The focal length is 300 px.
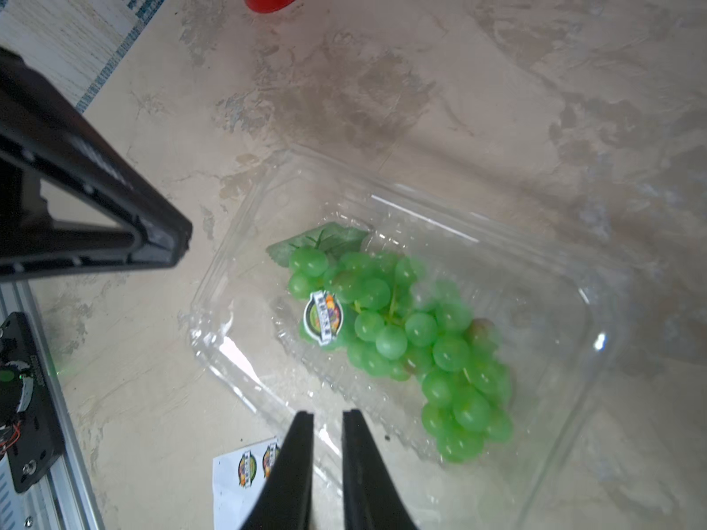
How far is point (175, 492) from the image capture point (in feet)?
0.830

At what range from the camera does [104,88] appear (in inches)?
16.20

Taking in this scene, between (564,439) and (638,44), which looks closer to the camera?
(564,439)

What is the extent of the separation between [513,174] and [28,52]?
0.625 metres

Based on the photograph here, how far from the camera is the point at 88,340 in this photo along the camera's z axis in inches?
12.63

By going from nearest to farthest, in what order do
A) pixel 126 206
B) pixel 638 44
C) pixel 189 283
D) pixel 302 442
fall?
1. pixel 302 442
2. pixel 126 206
3. pixel 638 44
4. pixel 189 283

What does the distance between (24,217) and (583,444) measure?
290mm

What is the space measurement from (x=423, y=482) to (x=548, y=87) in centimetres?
27.5

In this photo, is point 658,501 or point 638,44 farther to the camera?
point 638,44

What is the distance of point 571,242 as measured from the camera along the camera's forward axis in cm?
20.8

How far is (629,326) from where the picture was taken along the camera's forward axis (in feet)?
0.627

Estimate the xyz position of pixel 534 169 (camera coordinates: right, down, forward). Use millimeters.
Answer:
(126, -63, 222)

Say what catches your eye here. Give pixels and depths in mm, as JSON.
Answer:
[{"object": "sticker sheet", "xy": [246, 468], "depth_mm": 238}, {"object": "green grape box", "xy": [551, 284], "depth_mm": 206}]

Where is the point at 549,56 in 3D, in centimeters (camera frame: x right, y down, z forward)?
(14.4, -14.5, 23.4)

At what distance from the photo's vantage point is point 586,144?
8.51 inches

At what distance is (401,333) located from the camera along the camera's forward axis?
0.581 feet

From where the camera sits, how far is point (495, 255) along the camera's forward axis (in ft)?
0.716

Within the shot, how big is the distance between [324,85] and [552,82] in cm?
18.8
